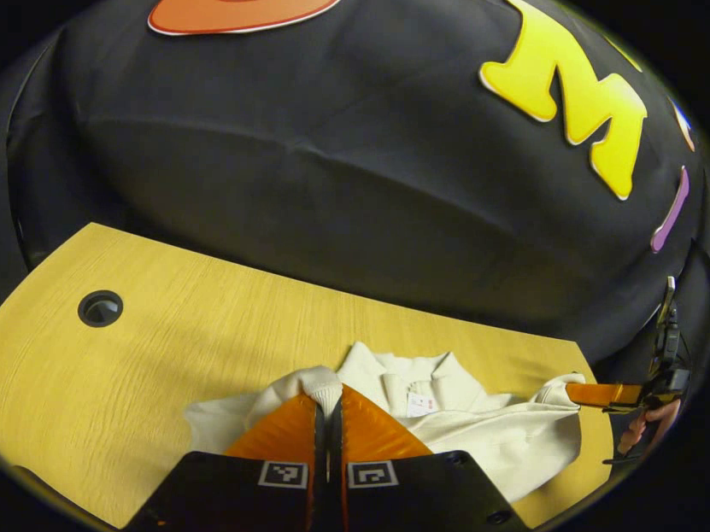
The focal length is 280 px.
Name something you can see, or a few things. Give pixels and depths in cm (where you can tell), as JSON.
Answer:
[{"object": "cream sweater", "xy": [515, 438]}, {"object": "wooden table", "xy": [131, 391], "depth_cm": 18.1}]

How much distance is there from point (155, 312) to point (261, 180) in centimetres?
22.4

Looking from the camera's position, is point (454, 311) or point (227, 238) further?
point (454, 311)

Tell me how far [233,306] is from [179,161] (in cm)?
21.4

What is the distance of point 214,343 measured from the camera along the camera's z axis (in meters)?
0.28

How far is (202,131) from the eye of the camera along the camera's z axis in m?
0.22

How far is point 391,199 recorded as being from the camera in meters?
0.29

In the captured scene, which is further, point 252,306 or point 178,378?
point 252,306

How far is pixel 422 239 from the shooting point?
1.082 feet

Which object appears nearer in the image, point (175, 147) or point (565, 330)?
point (175, 147)

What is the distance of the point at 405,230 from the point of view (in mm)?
320

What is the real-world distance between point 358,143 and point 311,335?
26.9 centimetres

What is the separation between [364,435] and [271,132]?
287 mm

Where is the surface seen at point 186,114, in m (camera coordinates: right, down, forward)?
(-0.170, -0.184, 0.203)

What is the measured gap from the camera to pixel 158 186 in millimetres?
252

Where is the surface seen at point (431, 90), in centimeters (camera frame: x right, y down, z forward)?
(8.3, -20.8, 22.0)

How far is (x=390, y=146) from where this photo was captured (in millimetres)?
259

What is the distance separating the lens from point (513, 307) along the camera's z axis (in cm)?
44.9
